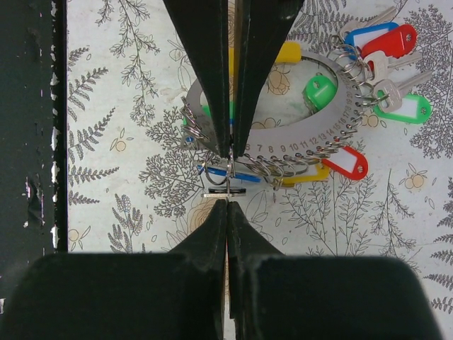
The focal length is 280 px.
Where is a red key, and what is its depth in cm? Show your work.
Pixel: (398, 42)
Edge pixels: (383, 34), (396, 58)
Span in pixels = √((396 − 383)² + (58 − 34)²) = 27 px
True span ≈ 2.0 cm
Depth = focal length × true span ÷ span in pixels = 280 × 2.0 ÷ 27 = 20.7 cm
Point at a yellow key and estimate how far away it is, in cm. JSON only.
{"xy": [290, 53], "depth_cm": 20.1}
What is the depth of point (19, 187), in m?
0.194
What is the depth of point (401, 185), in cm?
21.7
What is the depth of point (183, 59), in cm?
20.3
